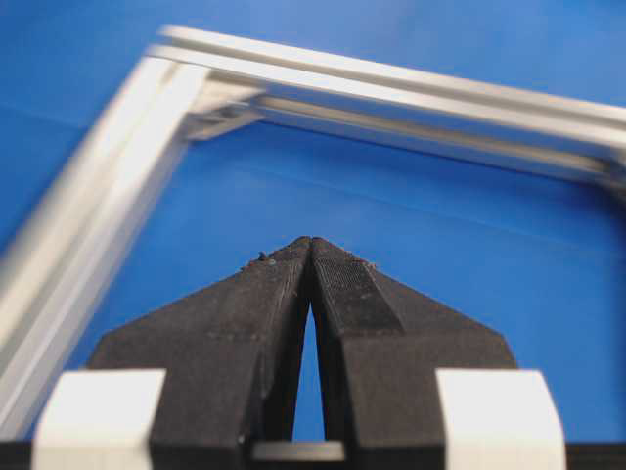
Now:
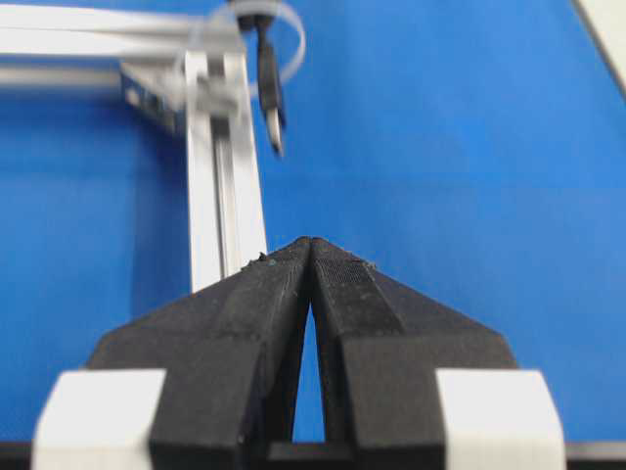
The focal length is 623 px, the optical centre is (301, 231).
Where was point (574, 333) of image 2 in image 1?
out of view
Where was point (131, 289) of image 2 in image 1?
[616, 378]
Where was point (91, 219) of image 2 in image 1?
[566, 295]
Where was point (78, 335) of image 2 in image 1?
[571, 414]
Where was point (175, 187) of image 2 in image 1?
out of view
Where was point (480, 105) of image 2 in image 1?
out of view
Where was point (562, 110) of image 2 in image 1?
out of view
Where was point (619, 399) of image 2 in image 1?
out of view
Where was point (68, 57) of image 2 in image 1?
[552, 131]
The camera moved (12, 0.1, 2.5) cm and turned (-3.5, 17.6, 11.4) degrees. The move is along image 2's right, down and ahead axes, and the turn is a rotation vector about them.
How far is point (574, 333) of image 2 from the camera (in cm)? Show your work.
Same point in image 1: out of view, so can't triangulate
Depth by eye: about 27.3 cm
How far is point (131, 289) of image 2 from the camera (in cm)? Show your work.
Same point in image 1: (616, 378)
Lens distortion: small
Without the rotation = (616, 378) rotated by (3.5, -17.6, -11.4) degrees = (417, 286)
Disparity in x = 417 - 131 = 286 px
Pixels from centre = 417 - 301 = 116 px
Depth = (focal length * move right - pixels from centre * move ahead) / disparity = (623 * 12 - 116 * 2.5) / 286 = (7476 - 290) / 286 = 7186 / 286 = 25.1 cm
